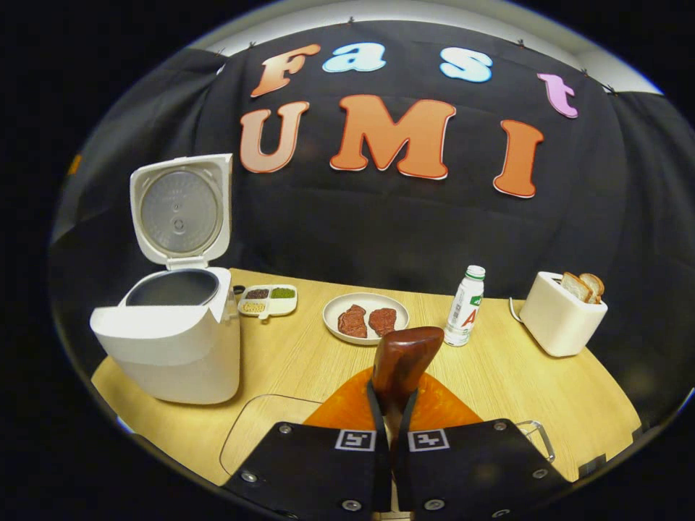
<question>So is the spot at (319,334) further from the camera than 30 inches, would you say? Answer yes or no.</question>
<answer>No</answer>
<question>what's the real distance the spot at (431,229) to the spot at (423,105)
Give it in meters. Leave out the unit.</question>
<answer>0.459</answer>
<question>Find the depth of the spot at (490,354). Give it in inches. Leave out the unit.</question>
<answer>14.9</answer>
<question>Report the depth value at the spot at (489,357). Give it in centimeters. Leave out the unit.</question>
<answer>36.8</answer>
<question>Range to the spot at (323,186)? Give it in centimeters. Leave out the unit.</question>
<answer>70.7</answer>
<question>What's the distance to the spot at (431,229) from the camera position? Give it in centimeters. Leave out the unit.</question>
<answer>67.6</answer>
